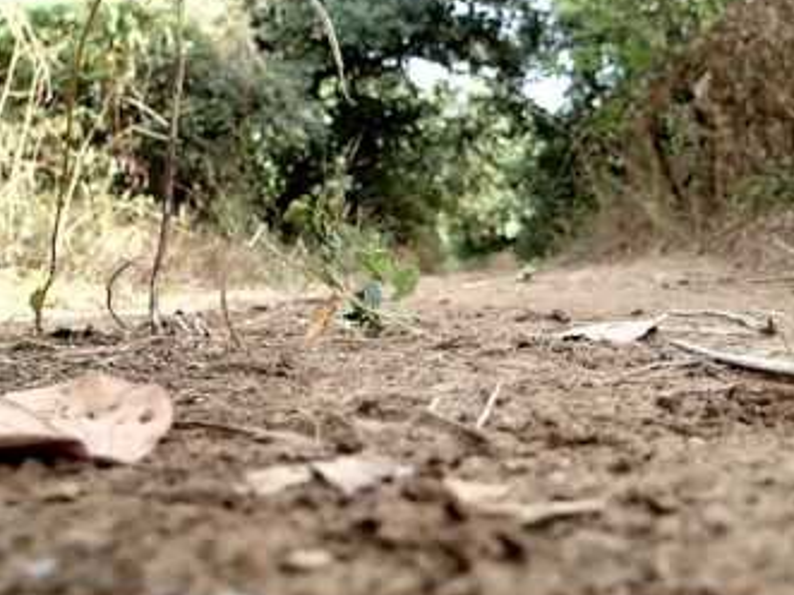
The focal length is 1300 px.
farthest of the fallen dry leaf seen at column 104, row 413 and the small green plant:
small green plant
